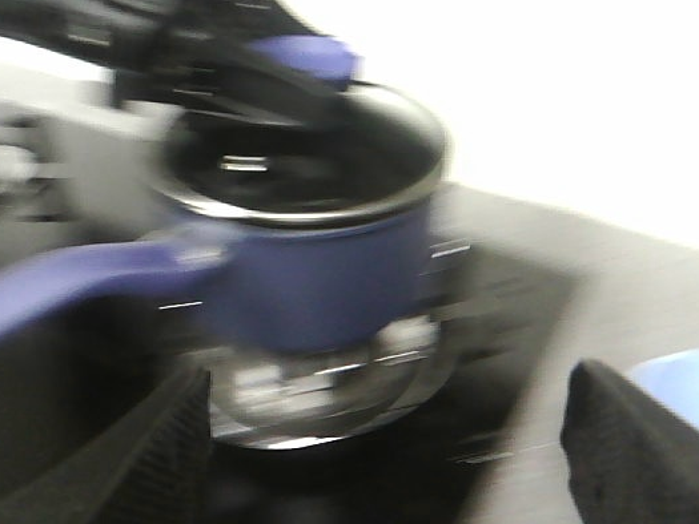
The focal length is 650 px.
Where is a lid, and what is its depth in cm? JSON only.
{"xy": [223, 165], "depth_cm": 32.5}
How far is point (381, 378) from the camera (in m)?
0.40
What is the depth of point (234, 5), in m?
0.34
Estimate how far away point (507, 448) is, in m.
0.38
